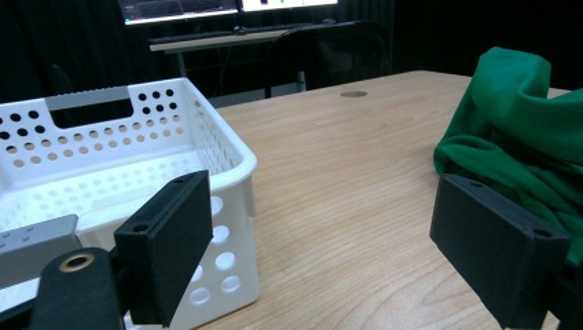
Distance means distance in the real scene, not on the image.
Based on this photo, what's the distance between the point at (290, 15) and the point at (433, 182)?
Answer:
approx 2009 millimeters
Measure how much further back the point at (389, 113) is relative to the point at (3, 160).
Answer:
Roughly 126 millimeters farther from the camera.
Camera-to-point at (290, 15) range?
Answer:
1985 millimeters or so.
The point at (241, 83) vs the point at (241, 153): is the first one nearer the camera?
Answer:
no
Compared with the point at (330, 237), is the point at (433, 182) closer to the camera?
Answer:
no
